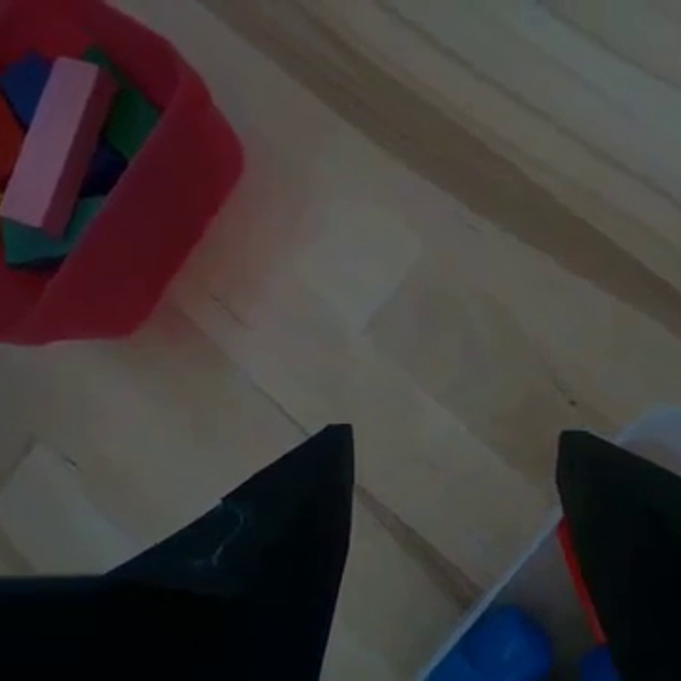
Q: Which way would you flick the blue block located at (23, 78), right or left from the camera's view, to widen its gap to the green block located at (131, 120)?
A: left
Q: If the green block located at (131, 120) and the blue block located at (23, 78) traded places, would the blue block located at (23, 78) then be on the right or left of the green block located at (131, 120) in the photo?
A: right
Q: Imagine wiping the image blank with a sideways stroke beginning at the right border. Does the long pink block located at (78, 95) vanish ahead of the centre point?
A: no
